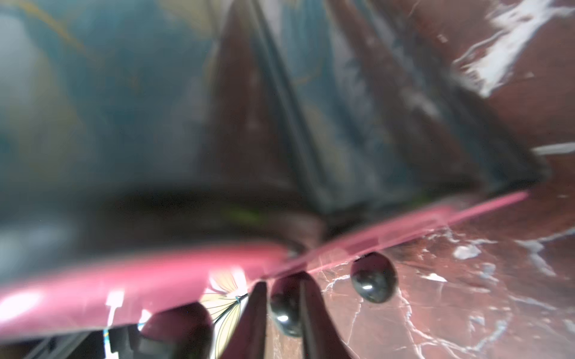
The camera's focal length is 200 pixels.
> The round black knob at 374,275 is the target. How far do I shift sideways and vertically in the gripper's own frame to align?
5.7 centimeters right, 2.1 centimeters down
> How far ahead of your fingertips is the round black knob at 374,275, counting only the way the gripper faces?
2.5 centimeters
